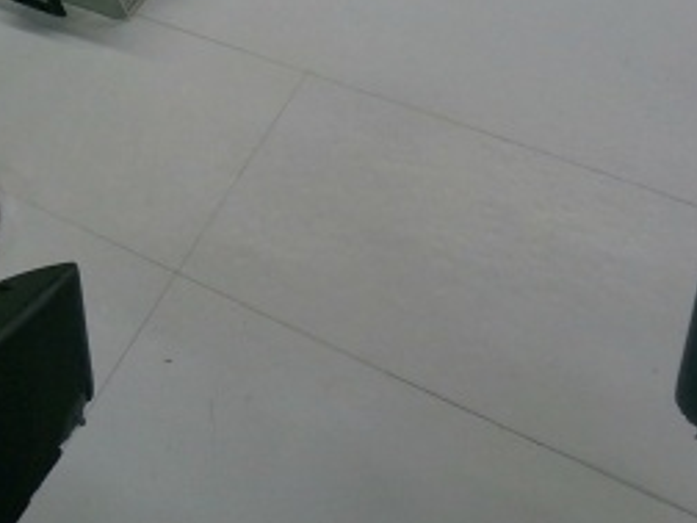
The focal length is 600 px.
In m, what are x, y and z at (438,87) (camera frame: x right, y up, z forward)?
(0.033, 0.065, 0.225)

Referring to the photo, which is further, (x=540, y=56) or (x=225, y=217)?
(x=540, y=56)

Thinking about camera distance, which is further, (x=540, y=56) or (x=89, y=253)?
(x=540, y=56)

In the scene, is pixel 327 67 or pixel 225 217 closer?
pixel 225 217

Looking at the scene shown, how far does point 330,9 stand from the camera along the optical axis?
9.58 inches

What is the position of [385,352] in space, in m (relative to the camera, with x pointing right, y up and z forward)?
(0.011, -0.028, 0.183)

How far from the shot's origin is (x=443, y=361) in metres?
0.182

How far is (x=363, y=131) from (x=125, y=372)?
115mm

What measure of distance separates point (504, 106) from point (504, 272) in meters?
0.066

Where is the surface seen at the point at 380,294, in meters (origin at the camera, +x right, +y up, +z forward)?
(0.010, -0.010, 0.191)

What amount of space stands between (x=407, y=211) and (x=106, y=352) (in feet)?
0.352

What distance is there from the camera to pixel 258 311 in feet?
0.624

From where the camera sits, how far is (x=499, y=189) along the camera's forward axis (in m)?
0.205

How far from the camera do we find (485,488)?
16.7cm

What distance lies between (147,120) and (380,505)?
15.8 cm

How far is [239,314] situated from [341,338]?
0.110 feet

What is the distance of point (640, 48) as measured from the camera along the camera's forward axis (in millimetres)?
228

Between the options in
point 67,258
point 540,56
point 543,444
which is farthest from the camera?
point 540,56

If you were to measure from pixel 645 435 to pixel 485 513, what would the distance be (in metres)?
0.050

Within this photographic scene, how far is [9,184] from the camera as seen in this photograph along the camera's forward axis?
0.704 ft

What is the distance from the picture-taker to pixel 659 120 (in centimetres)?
21.4

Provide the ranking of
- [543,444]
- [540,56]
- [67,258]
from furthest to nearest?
[540,56]
[67,258]
[543,444]

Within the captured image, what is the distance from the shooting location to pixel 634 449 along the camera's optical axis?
0.170 metres
